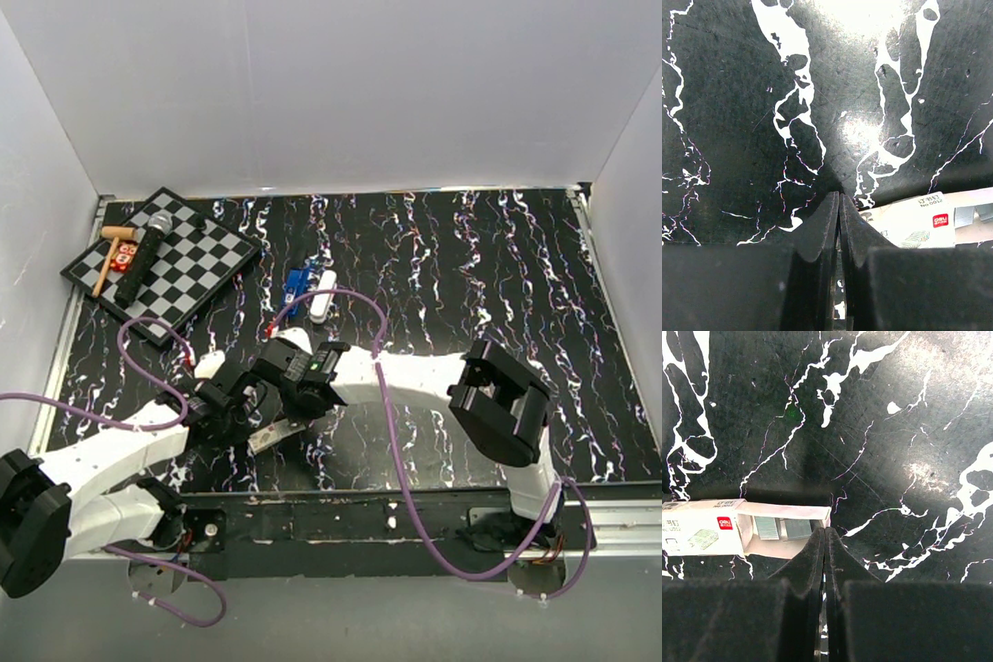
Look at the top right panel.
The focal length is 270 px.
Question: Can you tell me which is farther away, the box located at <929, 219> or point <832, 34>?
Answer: The box located at <929, 219> is further away.

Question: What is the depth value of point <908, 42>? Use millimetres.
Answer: The camera is 119 mm from point <908, 42>.

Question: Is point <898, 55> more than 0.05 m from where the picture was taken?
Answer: Yes.

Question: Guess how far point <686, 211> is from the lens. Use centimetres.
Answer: Close to 14.4 cm.

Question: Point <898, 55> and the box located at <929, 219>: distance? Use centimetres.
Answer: They're about 8.4 cm apart.

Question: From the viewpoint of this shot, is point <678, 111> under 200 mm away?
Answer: Yes.

